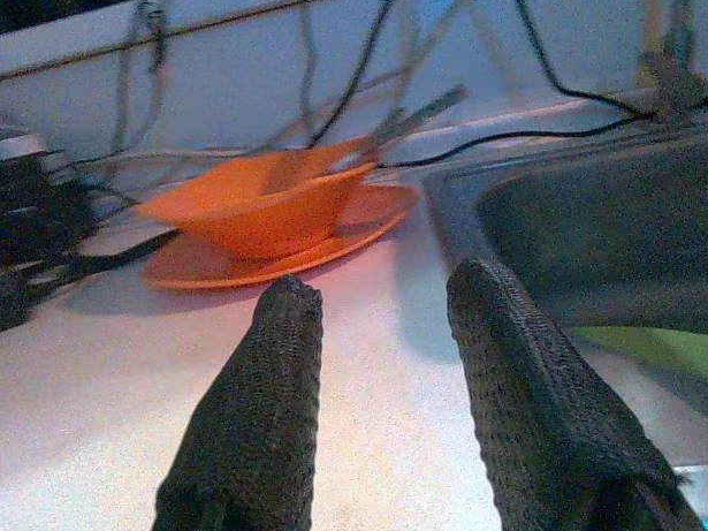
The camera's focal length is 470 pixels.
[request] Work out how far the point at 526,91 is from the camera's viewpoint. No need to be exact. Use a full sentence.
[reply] Relative to the camera, the point at 526,91 sits at a depth of 51 centimeters.
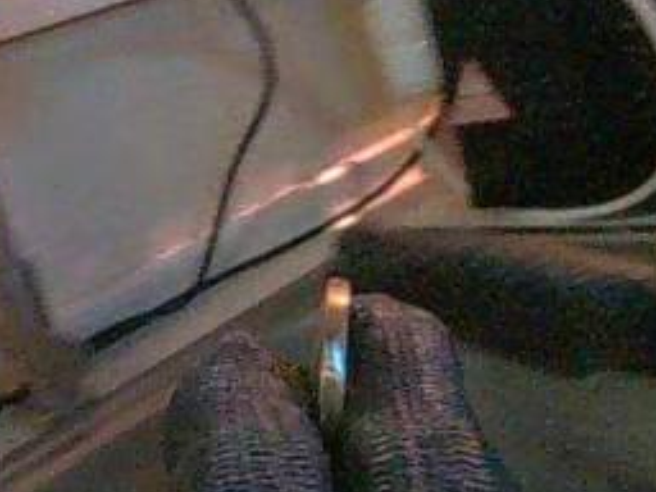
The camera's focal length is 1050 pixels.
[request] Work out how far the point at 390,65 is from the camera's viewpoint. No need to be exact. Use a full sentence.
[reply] Relative to the camera, the point at 390,65 sits at a depth of 70 centimeters.
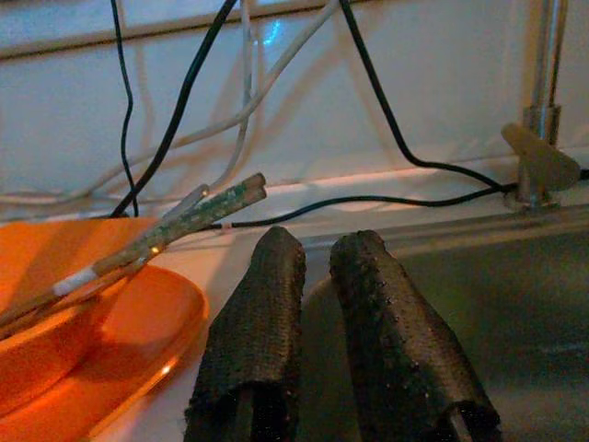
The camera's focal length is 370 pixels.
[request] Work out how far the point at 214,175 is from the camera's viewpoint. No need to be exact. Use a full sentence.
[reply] Relative to the camera, the point at 214,175 sits at a depth of 38 centimeters.
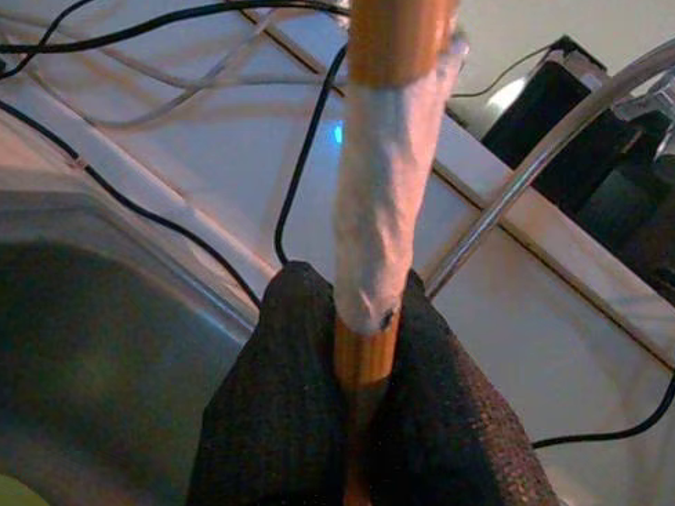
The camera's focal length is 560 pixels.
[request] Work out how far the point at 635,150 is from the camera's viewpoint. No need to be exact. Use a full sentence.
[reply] Relative to the camera, the point at 635,150 sits at a depth of 55 centimeters.
